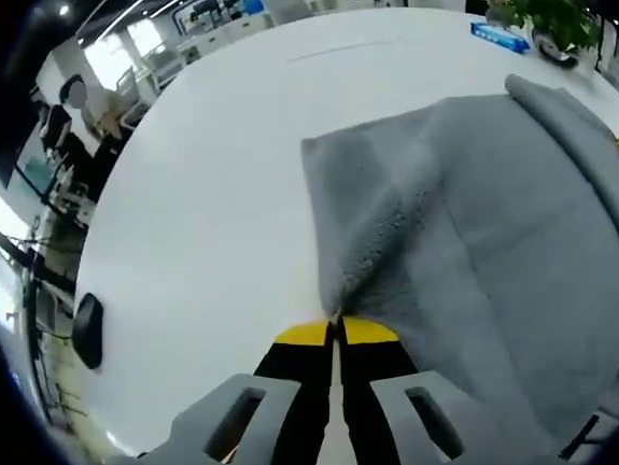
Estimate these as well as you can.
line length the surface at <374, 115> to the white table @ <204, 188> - 192 millimeters
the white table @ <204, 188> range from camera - 220 millimeters
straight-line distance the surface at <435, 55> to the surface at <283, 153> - 329 millimeters
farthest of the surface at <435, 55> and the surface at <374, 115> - the surface at <435, 55>
